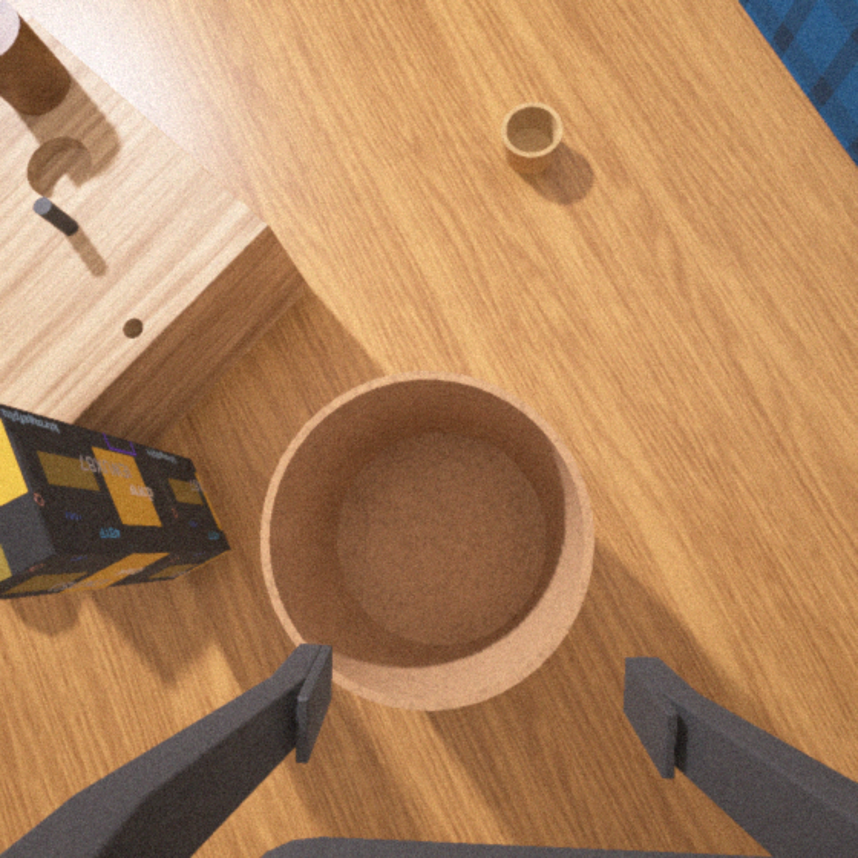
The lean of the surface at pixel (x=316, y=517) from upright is 3 degrees.
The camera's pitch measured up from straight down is 11 degrees.
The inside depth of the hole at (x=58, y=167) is 0.01m.
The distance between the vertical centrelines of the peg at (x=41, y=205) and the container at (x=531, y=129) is 0.23m.
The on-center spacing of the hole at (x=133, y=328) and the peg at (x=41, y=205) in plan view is 0.06m.
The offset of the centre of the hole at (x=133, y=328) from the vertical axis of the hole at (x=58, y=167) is 0.09m.
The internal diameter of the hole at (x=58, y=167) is 0.03m.
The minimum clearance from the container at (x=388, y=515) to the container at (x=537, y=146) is 0.15m.
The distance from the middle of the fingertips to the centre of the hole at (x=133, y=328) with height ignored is 0.20m.
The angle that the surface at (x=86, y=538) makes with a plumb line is 0 degrees.
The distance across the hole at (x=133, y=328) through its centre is 0.01m.
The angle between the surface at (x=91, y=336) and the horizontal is 0 degrees.
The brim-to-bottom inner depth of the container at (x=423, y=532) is 0.10m.
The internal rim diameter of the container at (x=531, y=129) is 0.03m.
